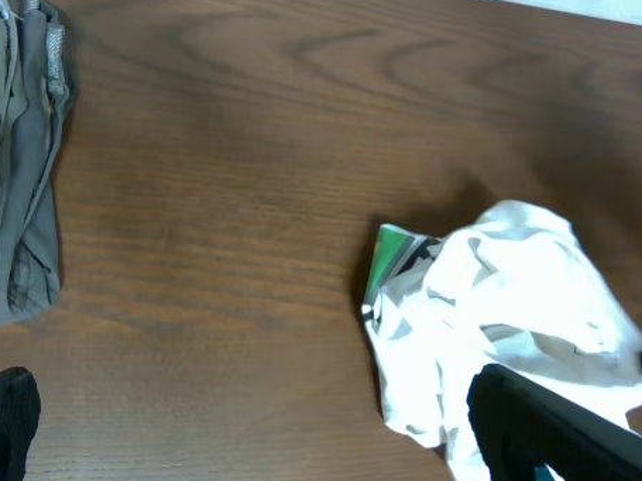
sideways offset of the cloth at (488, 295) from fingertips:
17.1 centimeters right.
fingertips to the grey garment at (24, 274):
25.9 centimeters.
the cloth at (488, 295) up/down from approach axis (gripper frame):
12.0 centimeters down.
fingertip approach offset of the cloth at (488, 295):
20.9 centimeters.
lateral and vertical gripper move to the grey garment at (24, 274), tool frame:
15.4 centimeters left and 9.0 centimeters down.
